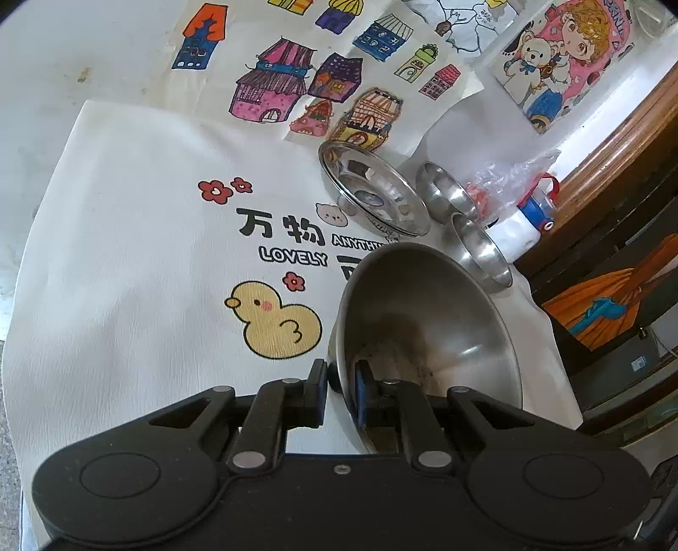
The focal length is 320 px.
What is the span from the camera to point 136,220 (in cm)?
19.3

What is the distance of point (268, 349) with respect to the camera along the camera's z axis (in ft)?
0.673

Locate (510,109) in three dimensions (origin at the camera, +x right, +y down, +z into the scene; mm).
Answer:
(292, -317, 425)

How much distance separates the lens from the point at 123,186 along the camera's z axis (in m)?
0.199

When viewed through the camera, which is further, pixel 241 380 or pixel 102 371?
pixel 241 380

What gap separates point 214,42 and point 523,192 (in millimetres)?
529

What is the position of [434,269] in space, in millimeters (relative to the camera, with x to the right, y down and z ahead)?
(64, -16, 213)

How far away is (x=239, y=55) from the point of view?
254 millimetres

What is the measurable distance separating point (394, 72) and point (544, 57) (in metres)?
0.283

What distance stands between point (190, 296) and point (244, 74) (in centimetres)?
25.7

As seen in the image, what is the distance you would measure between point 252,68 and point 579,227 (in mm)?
767

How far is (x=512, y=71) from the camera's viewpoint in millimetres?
352

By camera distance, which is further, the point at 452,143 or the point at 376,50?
the point at 452,143

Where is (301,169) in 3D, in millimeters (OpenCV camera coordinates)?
(-47, -145, 353)

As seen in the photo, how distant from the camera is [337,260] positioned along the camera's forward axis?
297mm

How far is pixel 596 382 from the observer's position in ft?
4.415

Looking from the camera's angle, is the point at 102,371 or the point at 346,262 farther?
the point at 346,262

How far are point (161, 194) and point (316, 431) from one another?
0.706 feet

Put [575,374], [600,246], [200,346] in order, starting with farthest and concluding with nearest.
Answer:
[575,374] > [600,246] > [200,346]

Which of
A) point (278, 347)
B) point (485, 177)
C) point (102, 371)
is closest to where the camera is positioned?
point (102, 371)

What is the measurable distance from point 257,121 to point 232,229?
185mm

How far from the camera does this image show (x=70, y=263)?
0.146 m

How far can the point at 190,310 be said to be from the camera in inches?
7.32
